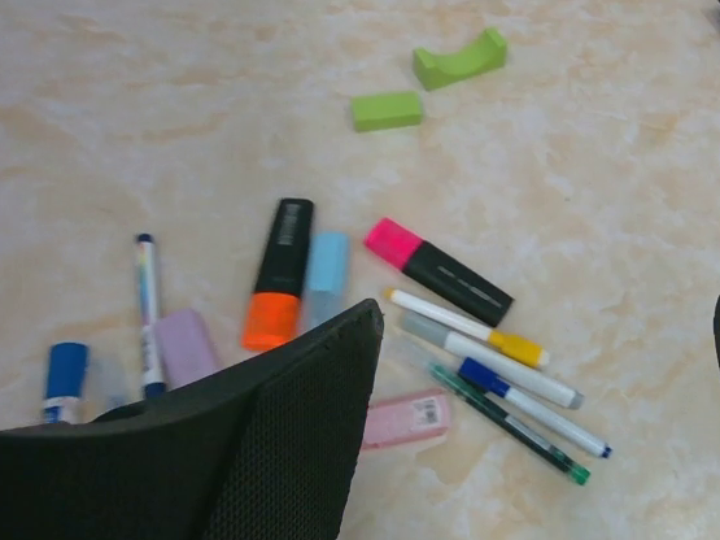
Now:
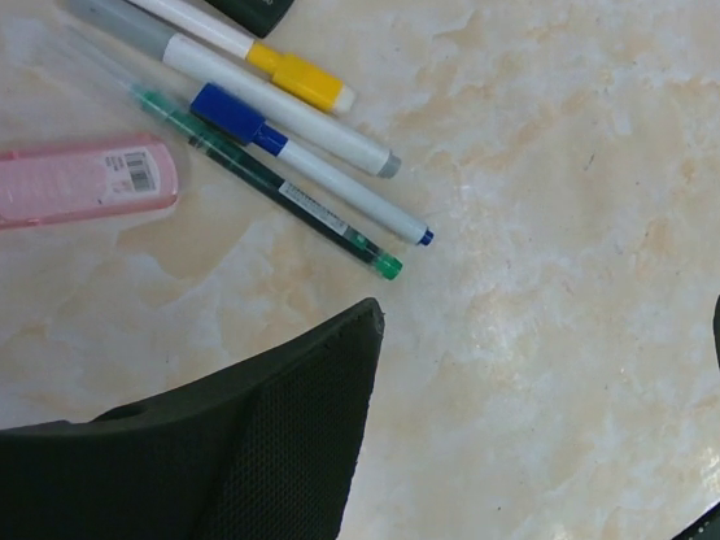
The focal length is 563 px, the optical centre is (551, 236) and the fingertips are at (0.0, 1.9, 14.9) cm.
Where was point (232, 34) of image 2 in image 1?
[479, 327]
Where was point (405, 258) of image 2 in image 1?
[592, 469]
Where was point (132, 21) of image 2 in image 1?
[431, 328]
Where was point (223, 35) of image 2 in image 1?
[474, 328]
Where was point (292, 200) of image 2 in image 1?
[514, 426]
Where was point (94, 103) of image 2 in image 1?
[409, 374]
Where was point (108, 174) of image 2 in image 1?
[415, 414]
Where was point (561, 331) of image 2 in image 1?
out of view
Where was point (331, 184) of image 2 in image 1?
[538, 415]
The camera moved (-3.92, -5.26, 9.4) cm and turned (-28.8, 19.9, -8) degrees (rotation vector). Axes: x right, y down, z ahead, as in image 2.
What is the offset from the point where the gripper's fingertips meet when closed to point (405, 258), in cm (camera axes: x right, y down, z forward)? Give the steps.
In image 1: (592, 469)
Lens distortion: small
With the camera's turn undone = (592, 469) rotated by (28.8, -19.9, 8) degrees = (380, 164)
Disparity in y = 164 - 258 = -94 px
Pixels from centre = 164 - 236 = -72 px
Depth = (focal length × move down - pixels from centre × move ahead) / disparity = (563 × (-5.26) - (-72) × 9.4) / (-94) = (-2961.38 - (-676.8)) / (-94) = -2284.58 / (-94) = 24.3 cm
Right of the camera = (x - centre x) × depth / focal length = (405 - 551) × 24.3 / 563 = -6.3 cm
Down from the camera = (y - centre y) × depth / focal length = (258 - 236) × 24.3 / 563 = 0.9 cm
Offset = (right, down, depth) - fingertips = (-6.3, 0.9, 24.3) - (0.0, 1.9, 14.9) = (-6.3, -1.0, 9.4) cm
Between the fingers? no
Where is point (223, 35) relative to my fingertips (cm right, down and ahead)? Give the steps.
In image 1: (474, 328)
Lens distortion: small, but the point shifts too little to triangulate reliably
Estimated depth ≈ 20.6 cm
Right of the camera ≈ -12.2 cm
Down from the camera ≈ -7.4 cm
Offset = (right, down, depth) - fingertips = (-12.2, -7.4, 20.6) - (0.0, 1.9, 14.9) = (-12.2, -9.3, 5.7) cm
Between the fingers? no
